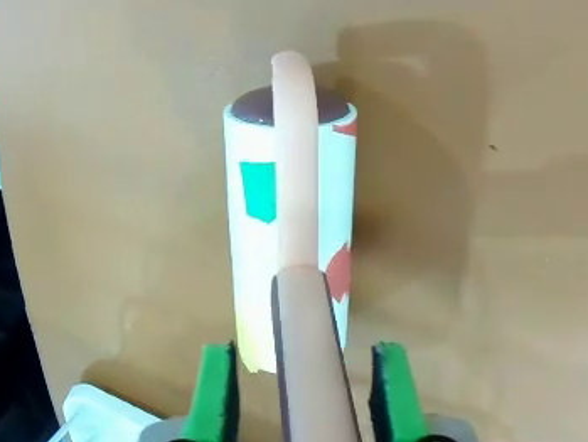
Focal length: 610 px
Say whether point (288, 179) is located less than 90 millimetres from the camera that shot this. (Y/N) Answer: N
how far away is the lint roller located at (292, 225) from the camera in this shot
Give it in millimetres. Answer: Estimated at 179 millimetres.
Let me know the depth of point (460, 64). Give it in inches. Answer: 7.9 inches or so.
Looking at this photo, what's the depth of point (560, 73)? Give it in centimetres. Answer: 18.6 centimetres, roughly.
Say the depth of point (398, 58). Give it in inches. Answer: Somewhere near 8.2 inches.
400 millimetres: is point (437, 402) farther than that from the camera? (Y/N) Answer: N
